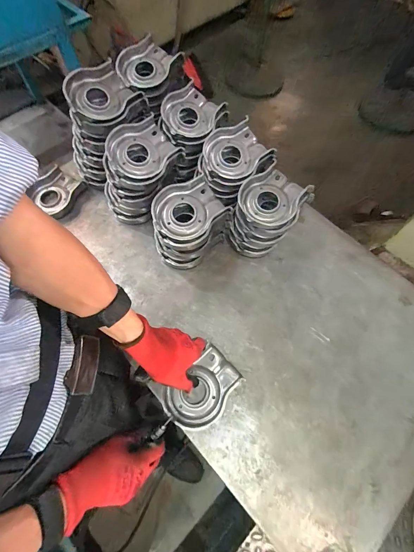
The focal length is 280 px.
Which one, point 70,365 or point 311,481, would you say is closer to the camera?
point 70,365

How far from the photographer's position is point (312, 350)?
498mm

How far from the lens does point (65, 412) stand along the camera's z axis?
0.312 m

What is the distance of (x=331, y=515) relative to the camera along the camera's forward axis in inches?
15.32

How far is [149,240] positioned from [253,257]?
216 millimetres

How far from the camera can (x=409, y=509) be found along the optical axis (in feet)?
2.519

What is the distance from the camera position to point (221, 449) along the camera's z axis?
0.423 m

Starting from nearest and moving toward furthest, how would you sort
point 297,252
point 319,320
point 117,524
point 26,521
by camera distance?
point 26,521
point 319,320
point 297,252
point 117,524

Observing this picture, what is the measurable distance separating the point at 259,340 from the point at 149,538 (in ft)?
3.160

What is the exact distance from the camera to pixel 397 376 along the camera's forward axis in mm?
480

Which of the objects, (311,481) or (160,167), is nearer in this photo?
(311,481)

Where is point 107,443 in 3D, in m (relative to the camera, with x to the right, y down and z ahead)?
(-0.140, 0.234, 0.386)

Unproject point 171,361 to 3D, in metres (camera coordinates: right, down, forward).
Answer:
(-0.050, 0.118, 0.383)

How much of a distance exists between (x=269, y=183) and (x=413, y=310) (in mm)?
368

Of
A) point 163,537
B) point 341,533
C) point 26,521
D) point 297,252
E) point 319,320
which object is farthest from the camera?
point 163,537

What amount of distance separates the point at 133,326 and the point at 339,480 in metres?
0.380

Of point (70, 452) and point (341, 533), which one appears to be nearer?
point (70, 452)

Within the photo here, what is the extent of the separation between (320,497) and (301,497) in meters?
0.028

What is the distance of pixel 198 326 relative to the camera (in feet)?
1.635

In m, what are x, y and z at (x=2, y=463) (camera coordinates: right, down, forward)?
(-0.190, 0.174, 0.256)

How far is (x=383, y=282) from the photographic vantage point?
0.549 metres

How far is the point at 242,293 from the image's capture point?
1.742ft

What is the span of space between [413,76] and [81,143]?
54.0 centimetres
